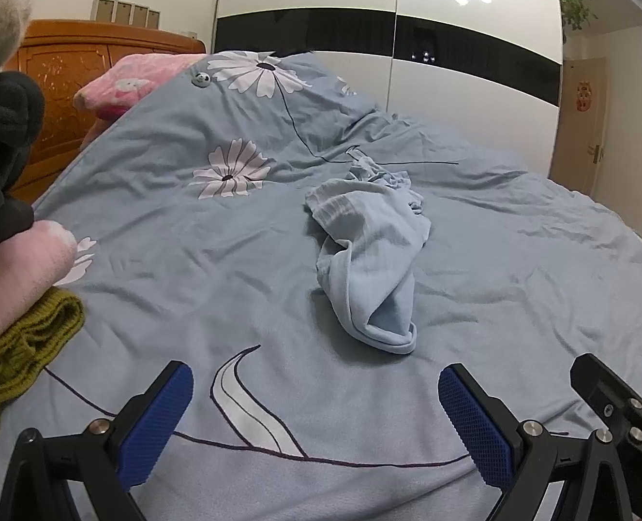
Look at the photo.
At which pixel can you see the crumpled light-blue garment, and how far away, in m? Answer in JSON.
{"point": [371, 255], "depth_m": 0.224}
What's the camera depth reading for point (352, 308) in m? Answer in JSON.
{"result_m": 0.195}
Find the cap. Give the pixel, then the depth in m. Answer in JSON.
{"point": null, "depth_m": null}
